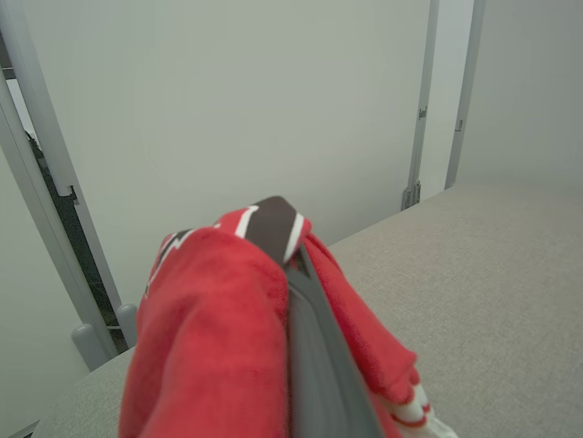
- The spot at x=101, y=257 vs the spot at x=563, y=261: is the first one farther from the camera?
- Yes.
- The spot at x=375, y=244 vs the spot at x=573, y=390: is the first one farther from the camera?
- Yes.
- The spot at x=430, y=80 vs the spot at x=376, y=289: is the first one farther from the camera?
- Yes.
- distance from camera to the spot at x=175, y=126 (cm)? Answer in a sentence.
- The distance between the lens and the spot at x=175, y=126 is 50.7cm.
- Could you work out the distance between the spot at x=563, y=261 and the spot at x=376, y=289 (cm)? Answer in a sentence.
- A straight line from the spot at x=563, y=261 to the spot at x=376, y=289 would be 28.3cm long.
